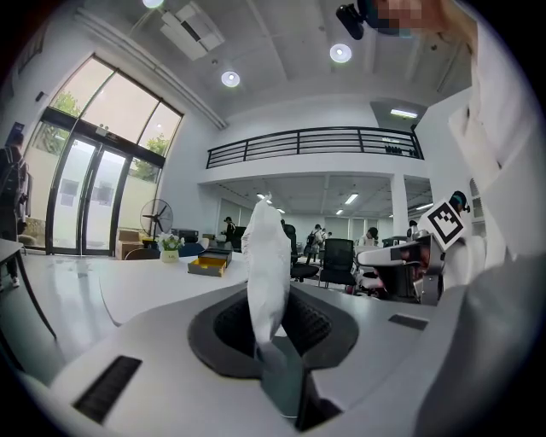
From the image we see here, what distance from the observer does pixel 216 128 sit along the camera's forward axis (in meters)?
4.234

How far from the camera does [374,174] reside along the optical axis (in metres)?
2.176

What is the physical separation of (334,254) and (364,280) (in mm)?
606

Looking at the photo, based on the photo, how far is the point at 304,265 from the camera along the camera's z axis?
2.013 metres

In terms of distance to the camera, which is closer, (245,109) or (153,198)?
(153,198)

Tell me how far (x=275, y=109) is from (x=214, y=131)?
8.133 feet

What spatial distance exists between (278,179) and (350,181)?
2.081m

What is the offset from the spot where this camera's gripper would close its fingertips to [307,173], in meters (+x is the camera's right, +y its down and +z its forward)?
(0.816, -1.029, 2.569)

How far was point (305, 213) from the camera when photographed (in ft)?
20.514

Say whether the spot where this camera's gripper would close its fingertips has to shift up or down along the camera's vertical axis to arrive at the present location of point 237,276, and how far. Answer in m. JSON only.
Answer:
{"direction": "down", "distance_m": 0.273}

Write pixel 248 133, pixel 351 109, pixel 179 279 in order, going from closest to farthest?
pixel 179 279
pixel 351 109
pixel 248 133

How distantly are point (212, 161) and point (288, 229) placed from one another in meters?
3.588

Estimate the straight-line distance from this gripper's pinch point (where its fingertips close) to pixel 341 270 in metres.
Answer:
2.178

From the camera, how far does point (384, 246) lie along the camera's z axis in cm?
163.5

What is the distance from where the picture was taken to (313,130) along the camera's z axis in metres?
2.820

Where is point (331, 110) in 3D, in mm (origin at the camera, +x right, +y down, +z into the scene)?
(1686, -2958, 2722)

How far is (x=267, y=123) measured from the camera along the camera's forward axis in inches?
134.41

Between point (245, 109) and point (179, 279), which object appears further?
point (245, 109)

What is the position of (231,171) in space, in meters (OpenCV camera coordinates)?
(-1.046, -1.259, 3.321)

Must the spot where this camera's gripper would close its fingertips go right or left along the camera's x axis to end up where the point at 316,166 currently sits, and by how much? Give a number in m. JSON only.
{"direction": "right", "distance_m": 0.970}

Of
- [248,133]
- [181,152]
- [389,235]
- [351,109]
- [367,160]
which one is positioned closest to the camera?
[367,160]

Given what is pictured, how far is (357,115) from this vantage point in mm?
2456

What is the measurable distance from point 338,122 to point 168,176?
4717 millimetres

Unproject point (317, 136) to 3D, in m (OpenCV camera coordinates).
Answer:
(1.193, -2.028, 2.795)

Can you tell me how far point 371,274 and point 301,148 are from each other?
2979mm

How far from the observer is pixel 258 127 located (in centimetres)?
350.5

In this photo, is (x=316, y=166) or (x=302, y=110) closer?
(x=316, y=166)
